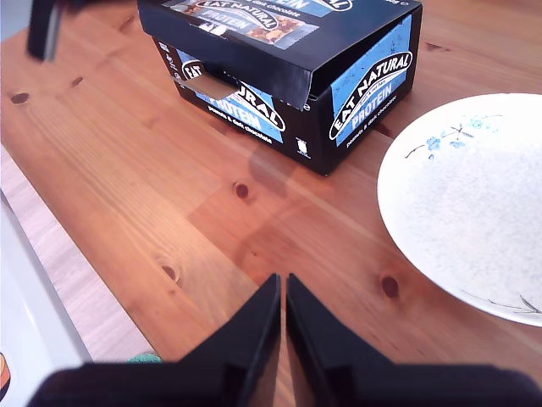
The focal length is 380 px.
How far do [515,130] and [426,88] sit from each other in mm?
102

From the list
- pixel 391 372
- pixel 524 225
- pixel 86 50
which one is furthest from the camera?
pixel 86 50

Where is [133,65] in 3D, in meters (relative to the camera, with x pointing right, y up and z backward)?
(-0.198, 0.193, -0.531)

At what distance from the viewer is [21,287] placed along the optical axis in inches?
12.88

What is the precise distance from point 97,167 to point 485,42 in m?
0.440

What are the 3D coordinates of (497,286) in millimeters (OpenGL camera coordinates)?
(148, -54, -258)

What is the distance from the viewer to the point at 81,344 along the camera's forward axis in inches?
11.73

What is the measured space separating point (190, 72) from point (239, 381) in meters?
0.374

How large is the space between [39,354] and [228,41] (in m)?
0.279

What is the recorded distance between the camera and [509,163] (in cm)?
31.0

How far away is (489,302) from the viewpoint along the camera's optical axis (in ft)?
0.817

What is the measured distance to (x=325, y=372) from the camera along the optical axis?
7.2 centimetres

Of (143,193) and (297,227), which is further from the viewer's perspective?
(143,193)

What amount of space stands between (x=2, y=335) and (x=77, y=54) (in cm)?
44.5

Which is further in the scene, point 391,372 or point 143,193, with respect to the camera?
point 143,193

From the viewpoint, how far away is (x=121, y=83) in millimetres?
511

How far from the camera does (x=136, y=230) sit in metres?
0.359

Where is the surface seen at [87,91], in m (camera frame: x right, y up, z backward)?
(-0.254, 0.154, -0.517)

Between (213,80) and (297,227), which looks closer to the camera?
(297,227)

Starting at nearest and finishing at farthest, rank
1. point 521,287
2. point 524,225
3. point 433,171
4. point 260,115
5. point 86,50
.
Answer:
point 521,287 < point 524,225 < point 433,171 < point 260,115 < point 86,50

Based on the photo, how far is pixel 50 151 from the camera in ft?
1.497

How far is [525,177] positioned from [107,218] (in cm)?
36.8

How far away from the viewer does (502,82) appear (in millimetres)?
374
